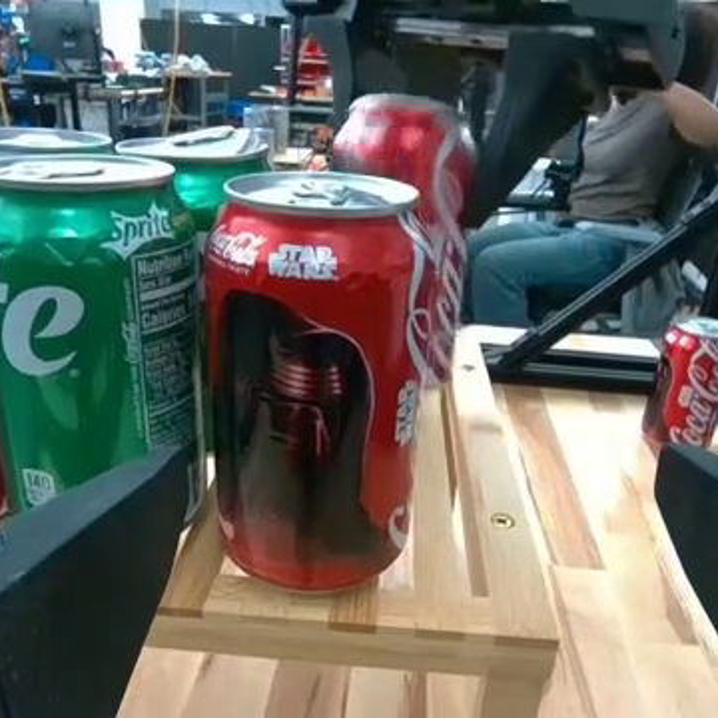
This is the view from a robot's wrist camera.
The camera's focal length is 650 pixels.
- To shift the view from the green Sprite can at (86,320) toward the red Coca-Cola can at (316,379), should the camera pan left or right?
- Right
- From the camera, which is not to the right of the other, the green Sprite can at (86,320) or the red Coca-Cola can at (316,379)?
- The green Sprite can
